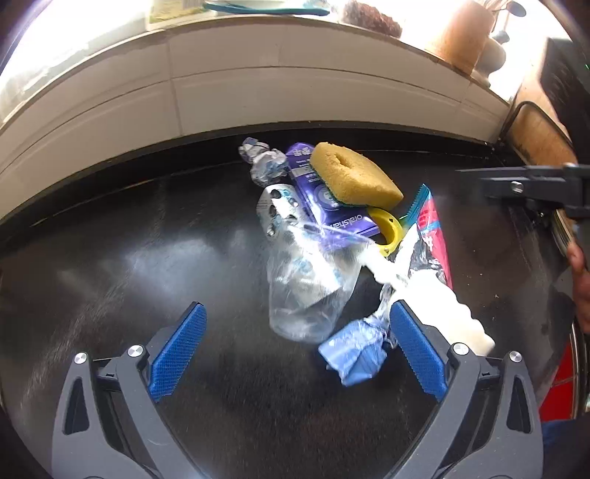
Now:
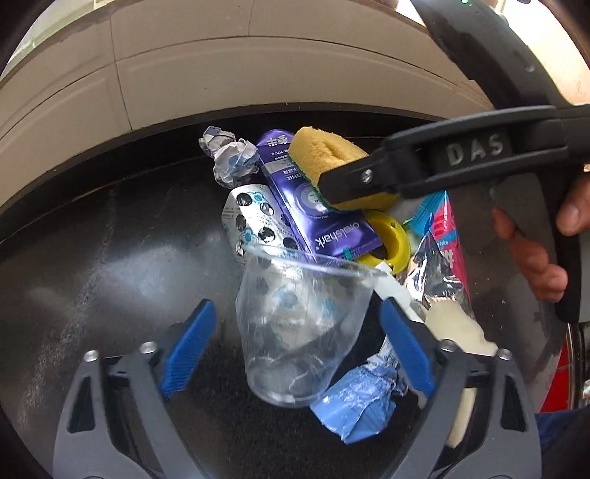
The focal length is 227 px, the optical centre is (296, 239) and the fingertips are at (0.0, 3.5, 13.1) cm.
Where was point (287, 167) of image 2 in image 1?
[309, 172]
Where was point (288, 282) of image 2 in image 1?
[306, 253]
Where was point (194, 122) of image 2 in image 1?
[236, 133]
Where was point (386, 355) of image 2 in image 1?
[380, 315]
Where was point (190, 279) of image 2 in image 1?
[221, 265]
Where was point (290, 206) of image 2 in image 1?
[309, 202]
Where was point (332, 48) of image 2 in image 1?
[348, 76]
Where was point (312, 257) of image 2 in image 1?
[324, 237]
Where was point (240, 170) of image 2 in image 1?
[274, 173]
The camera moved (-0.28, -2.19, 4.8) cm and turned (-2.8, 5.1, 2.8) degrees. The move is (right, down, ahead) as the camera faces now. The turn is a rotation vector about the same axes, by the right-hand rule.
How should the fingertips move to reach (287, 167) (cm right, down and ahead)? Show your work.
Match in image 1: (309, 172)
Lens distortion: small
Corrected for the turn = (309, 172) rotated by (2.8, -5.1, -2.8) degrees = (285, 160)
Shift in y = 160 - 167 = -7 px, too small to triangulate
Estimated depth ≈ 17.2 cm
Right of the camera ≈ -0.6 cm
Down from the camera ≈ -5.6 cm
From the fingertips = (right, down, depth) - fingertips = (-0.6, -5.6, 17.2) - (0.0, 3.5, 13.1) = (-0.6, -9.1, 4.1) cm
Would the fingertips close on that exact spot? no
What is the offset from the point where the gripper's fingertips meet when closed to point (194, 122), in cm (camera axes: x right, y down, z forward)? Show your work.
Match in image 1: (236, 133)
Lens distortion: too large to triangulate
Estimated depth ≈ 16.8 cm
Right of the camera ≈ -9.0 cm
Down from the camera ≈ -10.4 cm
From the fingertips = (right, down, depth) - fingertips = (-9.0, -10.4, 16.8) - (0.0, 3.5, 13.1) = (-9.0, -13.9, 3.7) cm
Would the fingertips close on that exact spot? no
